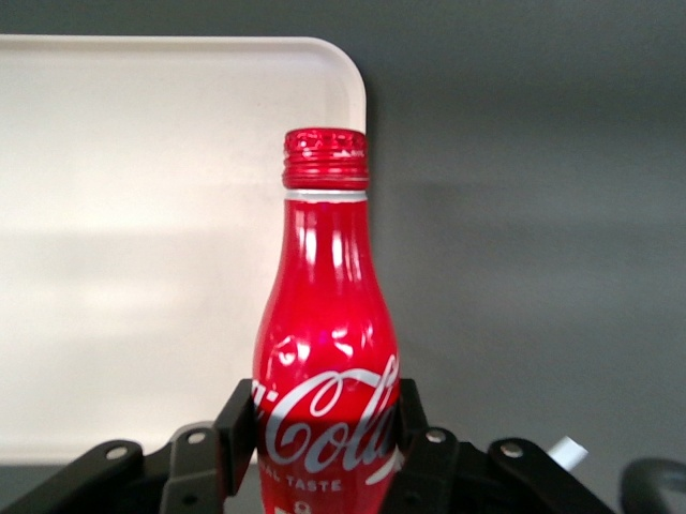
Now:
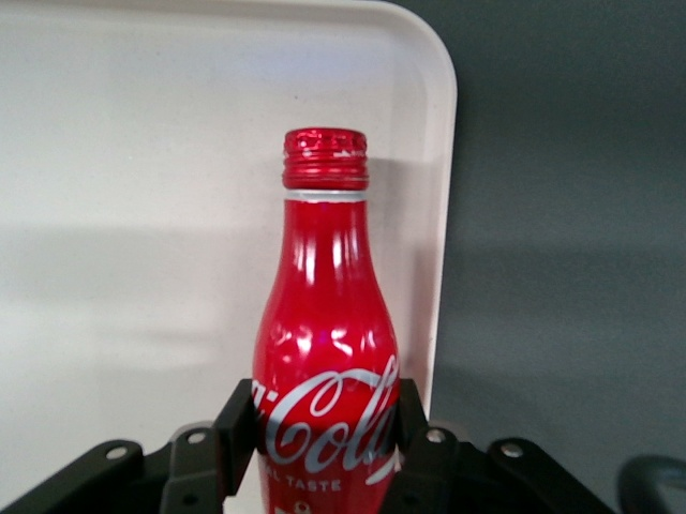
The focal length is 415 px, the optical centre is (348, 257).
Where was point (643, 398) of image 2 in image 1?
[516, 302]
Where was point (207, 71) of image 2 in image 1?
[196, 90]
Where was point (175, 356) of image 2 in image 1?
[189, 289]
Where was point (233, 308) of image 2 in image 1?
[226, 254]
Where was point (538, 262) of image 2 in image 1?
[435, 210]
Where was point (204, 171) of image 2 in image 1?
[199, 160]
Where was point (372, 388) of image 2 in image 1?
moved
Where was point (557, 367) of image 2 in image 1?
[454, 283]
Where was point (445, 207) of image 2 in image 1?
hidden
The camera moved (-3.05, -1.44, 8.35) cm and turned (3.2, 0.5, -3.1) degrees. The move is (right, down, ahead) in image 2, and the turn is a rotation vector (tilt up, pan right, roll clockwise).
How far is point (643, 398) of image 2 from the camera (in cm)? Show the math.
Same point in image 1: (516, 302)
Lens distortion: small
Corrected for the turn = (516, 302) rotated by (-3.2, -0.5, 3.1) degrees = (510, 334)
Parallax in x = 510 − 643 = -133 px
Pixels from centre = 510 − 348 = 162 px
Depth = (focal length × move right − pixels from centre × move ahead) ÷ parallax = (415 × (-3.05) − 162 × 8.35) ÷ (-133) = (-1265.75 − 1352.7) ÷ (-133) = -2618.45 ÷ (-133) = 19.7 cm
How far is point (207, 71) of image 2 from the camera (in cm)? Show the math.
Same point in image 1: (196, 90)
Lens distortion: small
Corrected for the turn = (196, 90) rotated by (-3.2, -0.5, 3.1) degrees = (204, 108)
Parallax in y = 108 − 71 = 37 px
Pixels from centre = 108 − 257 = -149 px
Depth = (focal length × move down − pixels from centre × move ahead) ÷ parallax = (415 × (-1.44) − (-149) × 8.35) ÷ 37 = (-597.6 − (-1244.15)) ÷ 37 = 646.55 ÷ 37 = 17.5 cm
